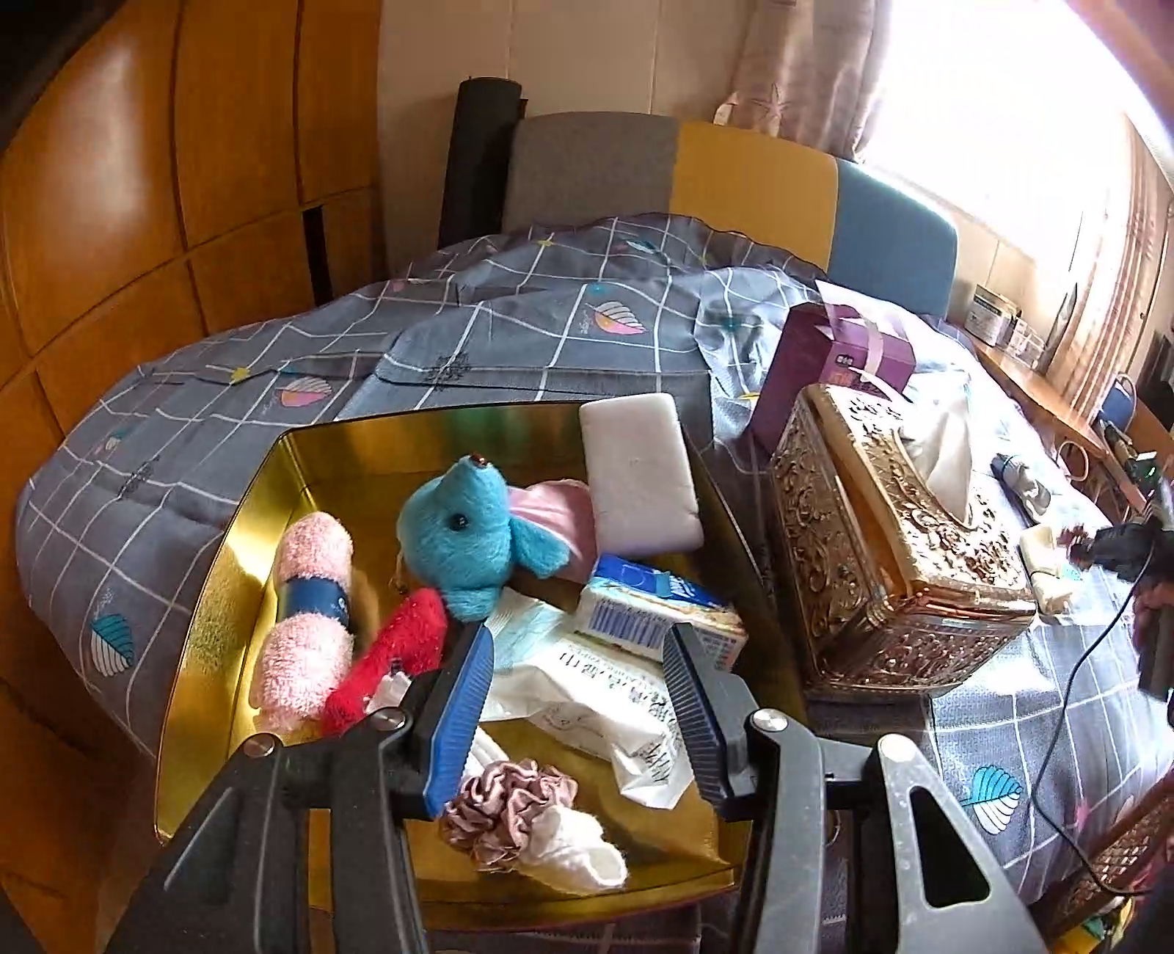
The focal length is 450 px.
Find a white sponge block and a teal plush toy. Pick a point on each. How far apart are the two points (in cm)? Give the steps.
White sponge block: pixel (633, 445), depth ≈ 25.4 cm
Teal plush toy: pixel (462, 541), depth ≈ 21.2 cm
Offset in the image plane ≈ 10.2 cm
Depth offset = 25.4 - 21.2 = 4.2 cm
Total distance = √(offset in the image plane² + depth offset²) = √(10.2² + 4.2²) = 11.0 cm
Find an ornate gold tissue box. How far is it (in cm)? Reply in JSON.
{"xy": [907, 594], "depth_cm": 13.9}
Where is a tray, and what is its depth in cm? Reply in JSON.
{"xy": [356, 472], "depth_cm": 30.1}
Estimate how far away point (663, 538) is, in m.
0.23
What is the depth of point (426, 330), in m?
0.44
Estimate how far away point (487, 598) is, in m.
0.22
